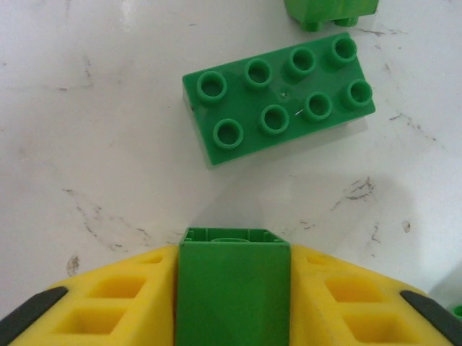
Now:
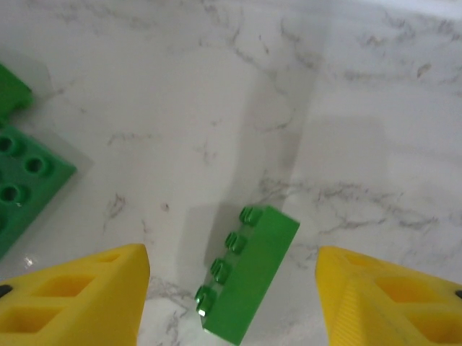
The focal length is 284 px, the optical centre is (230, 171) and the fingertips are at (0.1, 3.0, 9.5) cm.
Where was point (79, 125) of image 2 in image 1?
[375, 80]
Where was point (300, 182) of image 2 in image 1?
out of view
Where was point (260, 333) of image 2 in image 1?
out of view
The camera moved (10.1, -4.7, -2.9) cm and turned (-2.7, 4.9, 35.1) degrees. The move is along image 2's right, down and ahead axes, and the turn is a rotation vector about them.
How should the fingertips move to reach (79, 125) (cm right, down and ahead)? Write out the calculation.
Match in image 1: (375, 80)
Lens distortion: small
Without the rotation = (375, 80) rotated by (2.7, -4.9, -35.1) degrees = (269, 9)
Disparity in x = 269 - 79 = 190 px
Pixels from centre = 269 - 230 = 39 px
Depth = (focal length * move right - pixels from centre * move ahead) / disparity = (284 * 10.1 - 39 * (-2.9)) / 190 = (2868.4 - (-113.1)) / 190 = 2981.5 / 190 = 15.7 cm
Right of the camera = (x - centre x) * depth / focal length = (79 - 230) * 15.7 / 284 = -8.3 cm
Down from the camera = (y - centre y) * depth / focal length = (125 - 171) * 15.7 / 284 = -2.5 cm
Offset = (right, down, depth) - fingertips = (-8.3, -2.5, 15.7) - (0.1, 3.0, 9.5) = (-8.4, -5.5, 6.2) cm
If I closed now, would that point be between the fingertips? no
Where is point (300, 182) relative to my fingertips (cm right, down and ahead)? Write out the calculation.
Match in image 1: out of view, so can't triangulate
Depth: about 17.4 cm
Right of the camera = (x - centre x) * depth / focal length = (300 - 230) * 17.4 / 284 = 4.3 cm
Down from the camera = (y - centre y) * depth / focal length = (182 - 171) * 17.4 / 284 = 0.7 cm
Offset = (right, down, depth) - fingertips = (4.3, 0.7, 17.4) - (0.1, 3.0, 9.5) = (4.2, -2.3, 7.9) cm
If I closed now, would that point be between the fingertips? no
